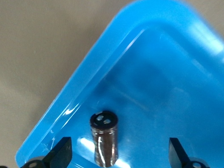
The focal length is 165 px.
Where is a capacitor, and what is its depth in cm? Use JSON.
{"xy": [104, 138], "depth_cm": 16.2}
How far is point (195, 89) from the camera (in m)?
0.154
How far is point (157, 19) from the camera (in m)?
0.109
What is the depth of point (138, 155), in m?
0.208
